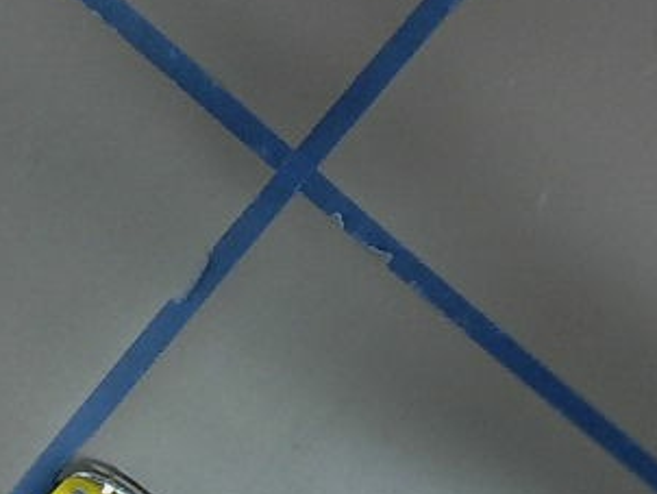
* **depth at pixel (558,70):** 14.5 inches
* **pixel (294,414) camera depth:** 14.8 inches
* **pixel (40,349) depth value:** 14.6 inches
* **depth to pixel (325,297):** 14.6 inches
